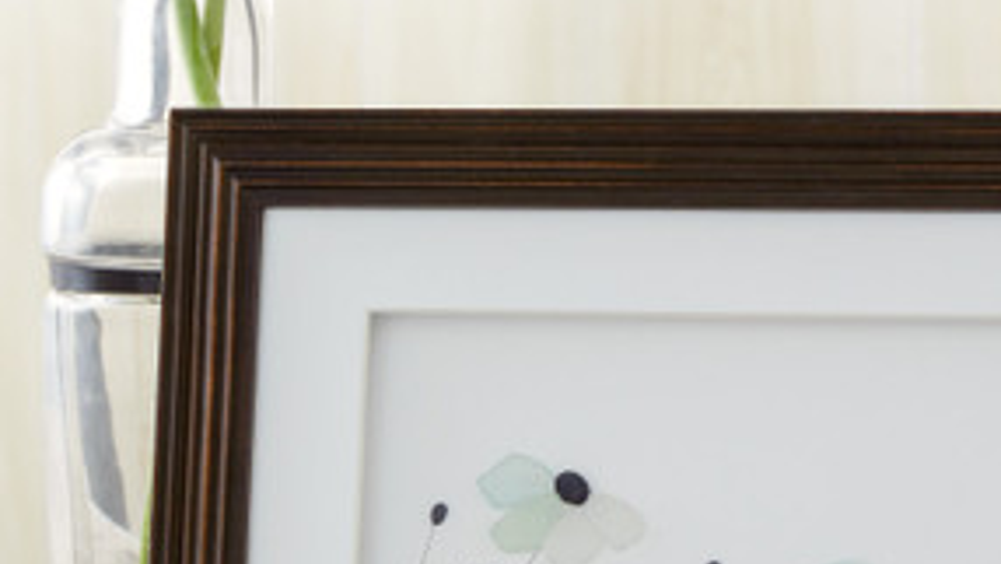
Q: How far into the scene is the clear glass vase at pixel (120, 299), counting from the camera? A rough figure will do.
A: Estimated at 116cm.
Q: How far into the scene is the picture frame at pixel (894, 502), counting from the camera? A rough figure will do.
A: Estimated at 106cm.
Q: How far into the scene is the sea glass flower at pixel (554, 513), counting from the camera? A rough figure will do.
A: Estimated at 107cm.
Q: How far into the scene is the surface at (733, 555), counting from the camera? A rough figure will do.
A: Estimated at 106cm.
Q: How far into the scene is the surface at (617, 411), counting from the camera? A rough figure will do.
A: Estimated at 107cm.
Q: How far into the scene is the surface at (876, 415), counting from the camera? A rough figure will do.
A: Estimated at 106cm.
